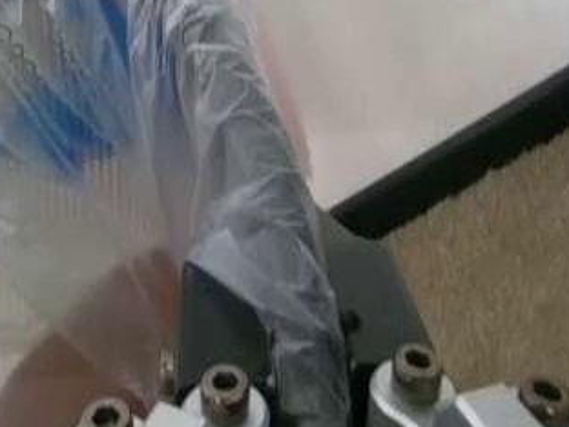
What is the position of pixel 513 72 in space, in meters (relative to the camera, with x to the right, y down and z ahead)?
(0.191, -0.089, 0.529)

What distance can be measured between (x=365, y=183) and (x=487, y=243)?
4.39 inches

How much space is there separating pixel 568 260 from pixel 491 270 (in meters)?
0.06

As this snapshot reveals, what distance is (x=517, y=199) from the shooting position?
55.2cm

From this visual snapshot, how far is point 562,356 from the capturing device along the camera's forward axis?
473 mm

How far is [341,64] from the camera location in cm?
48.3

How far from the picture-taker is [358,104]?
50.6 centimetres

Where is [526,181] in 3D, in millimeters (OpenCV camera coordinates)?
(212, -21, 557)

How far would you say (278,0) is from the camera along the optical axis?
443 mm

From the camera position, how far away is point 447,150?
0.55 metres

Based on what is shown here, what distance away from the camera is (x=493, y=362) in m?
0.49

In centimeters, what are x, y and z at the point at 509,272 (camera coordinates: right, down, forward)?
(18.6, 3.7, 52.2)

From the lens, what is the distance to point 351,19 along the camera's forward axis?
465mm

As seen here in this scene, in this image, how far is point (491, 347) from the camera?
497mm
